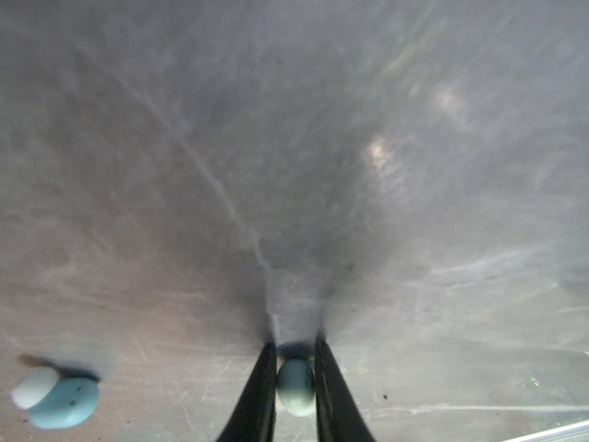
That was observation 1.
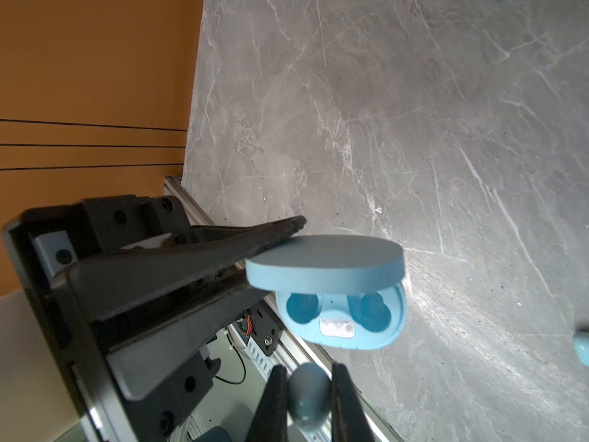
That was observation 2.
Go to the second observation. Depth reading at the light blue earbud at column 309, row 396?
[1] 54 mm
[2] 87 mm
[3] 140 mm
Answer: [2] 87 mm
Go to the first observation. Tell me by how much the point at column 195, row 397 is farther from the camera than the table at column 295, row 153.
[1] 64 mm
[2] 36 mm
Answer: [1] 64 mm
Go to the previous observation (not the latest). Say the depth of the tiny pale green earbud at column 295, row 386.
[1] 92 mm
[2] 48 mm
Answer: [1] 92 mm
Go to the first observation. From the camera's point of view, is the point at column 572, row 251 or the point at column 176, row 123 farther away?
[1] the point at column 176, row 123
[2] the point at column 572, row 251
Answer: [2] the point at column 572, row 251
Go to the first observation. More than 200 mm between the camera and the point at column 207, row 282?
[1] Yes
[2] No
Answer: [2] No
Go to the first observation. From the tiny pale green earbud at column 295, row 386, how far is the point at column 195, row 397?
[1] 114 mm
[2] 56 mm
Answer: [2] 56 mm
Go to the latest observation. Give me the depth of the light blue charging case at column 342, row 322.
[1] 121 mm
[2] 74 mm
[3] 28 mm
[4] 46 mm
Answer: [1] 121 mm
